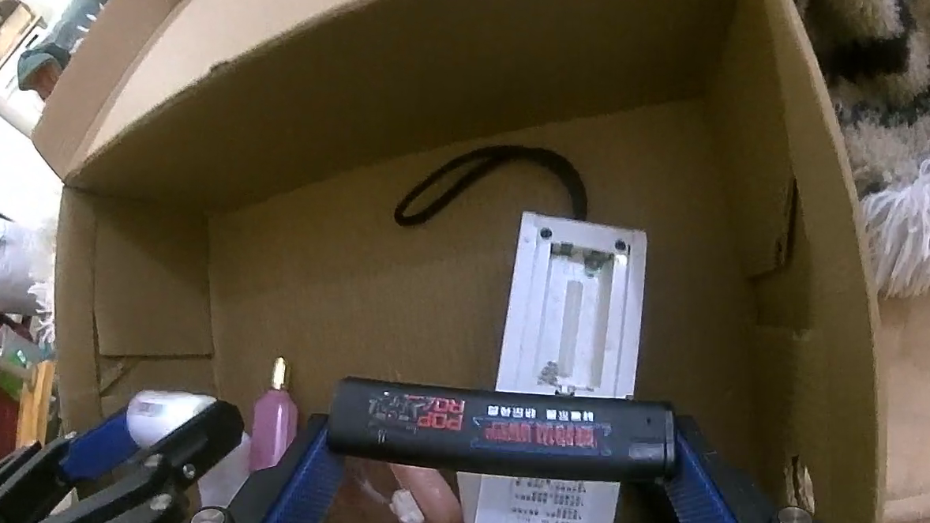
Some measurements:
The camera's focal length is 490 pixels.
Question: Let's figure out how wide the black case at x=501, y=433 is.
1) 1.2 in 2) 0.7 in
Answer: 2

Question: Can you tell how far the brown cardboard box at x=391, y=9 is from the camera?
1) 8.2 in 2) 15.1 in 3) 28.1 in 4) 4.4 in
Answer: 4

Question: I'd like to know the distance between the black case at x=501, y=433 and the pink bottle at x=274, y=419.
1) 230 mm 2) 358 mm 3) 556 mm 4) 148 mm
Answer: 4

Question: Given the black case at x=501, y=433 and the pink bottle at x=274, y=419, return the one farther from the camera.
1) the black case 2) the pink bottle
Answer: 2

